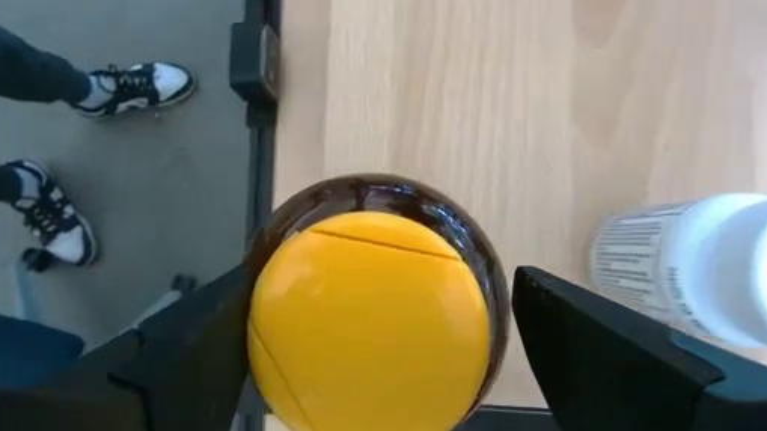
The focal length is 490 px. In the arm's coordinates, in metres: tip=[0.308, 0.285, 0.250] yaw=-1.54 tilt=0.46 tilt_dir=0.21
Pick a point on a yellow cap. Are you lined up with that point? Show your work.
Yellow cap: pixel (369, 318)
Where the gripper would land: (392, 283)
Gap right in the picture ≈ -0.004 m
Gap up in the picture ≈ -0.004 m
Picture right, in the arm's axes = (cos(yaw), sin(yaw)) = (cos(-1.54), sin(-1.54)) = (0.031, -1.000)
Picture up, in the arm's axes = (-sin(yaw), cos(yaw)) = (1.000, 0.031)
Move = gap right * picture right + gap up * picture up = -0.004 * (0.031, -1.000) + (-0.004) * (1.000, 0.031) = (-0.004, 0.004) m
New position = tip + move = (0.308, 0.285) + (-0.004, 0.004) = (0.304, 0.289) m
Length of the move = sqrt((-0.004)^2 + 0.004^2) = 0.006 m
Lined up (within 0.02 m)? 0.006 < 0.02, so yes
